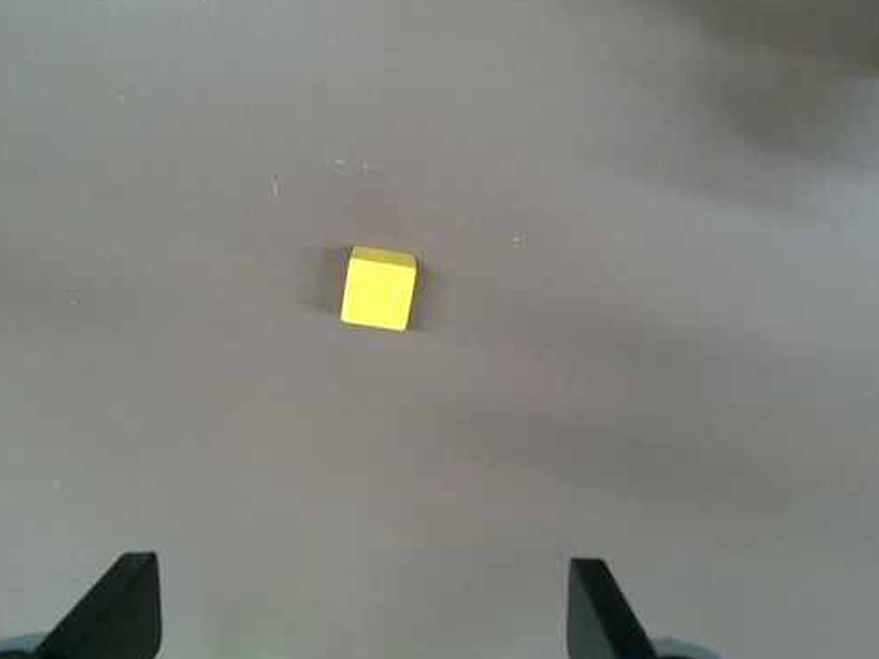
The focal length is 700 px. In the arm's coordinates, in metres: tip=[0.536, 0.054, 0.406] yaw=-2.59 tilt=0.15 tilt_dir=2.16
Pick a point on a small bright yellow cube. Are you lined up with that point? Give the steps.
Small bright yellow cube: at (382, 274)
Going straight down, the gripper lands at: (393, 272)
Gap right in the image: about -0.009 m
Gap up in the image: about -0.001 m
Image right, in the arm's axes = (cos(yaw), sin(yaw)) = (cos(-2.59), sin(-2.59)) = (-0.852, -0.524)
Image up, in the arm's axes = (-sin(yaw), cos(yaw)) = (0.524, -0.852)
Move = gap right * image right + gap up * image up = -0.009 * (-0.852, -0.524) + (-0.001) * (0.524, -0.852) = (0.007, 0.006) m
Goal = tip + move = (0.536, 0.054) + (0.007, 0.006) = (0.543, 0.060) m
Distance to move = sqrt(0.007^2 + 0.006^2) = 0.009 m
Lined up (within 0.02 m)? 0.009 < 0.02, so yes
